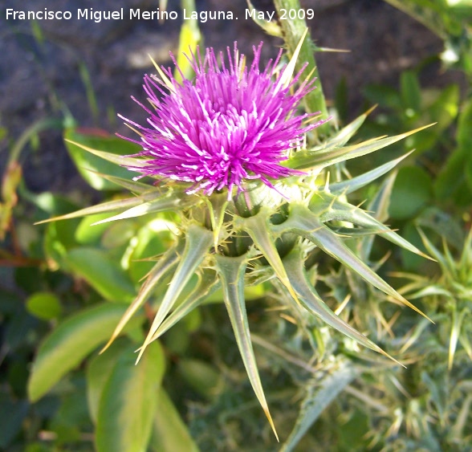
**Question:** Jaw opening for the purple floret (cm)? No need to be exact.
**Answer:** 4 cm wide.

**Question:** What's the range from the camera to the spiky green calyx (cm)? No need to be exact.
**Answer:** Its depth is about 17 cm.

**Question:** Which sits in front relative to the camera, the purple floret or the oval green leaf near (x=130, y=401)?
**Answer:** The purple floret is nearer the lens.

